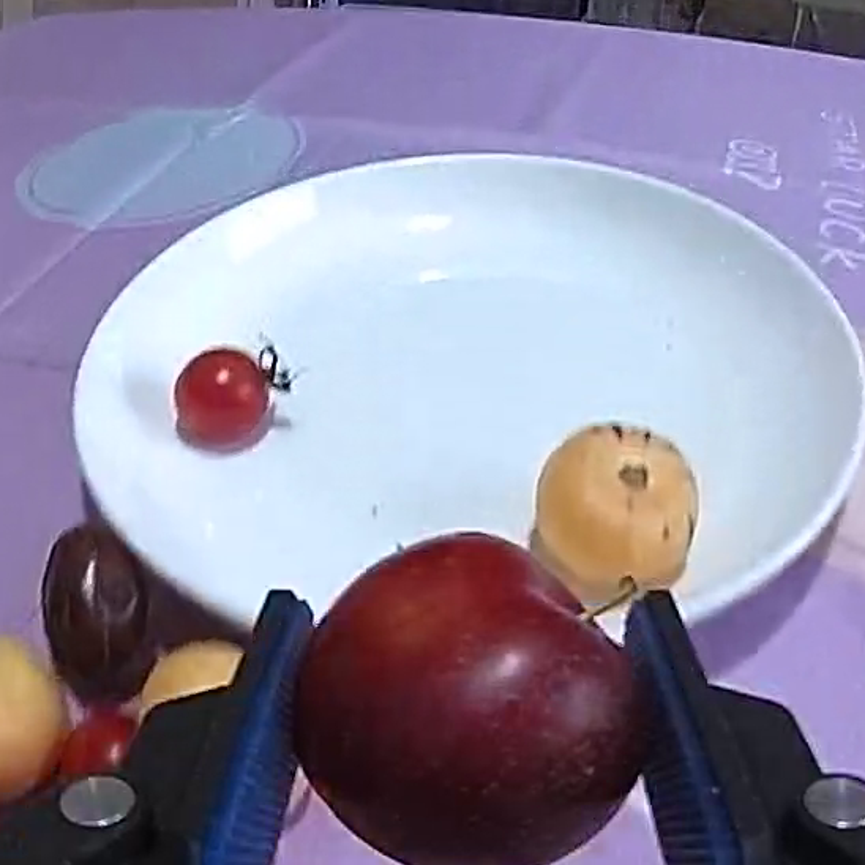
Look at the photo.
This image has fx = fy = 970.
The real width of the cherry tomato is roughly 33 mm.
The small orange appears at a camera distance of 249 mm.
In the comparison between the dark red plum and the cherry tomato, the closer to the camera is the dark red plum.
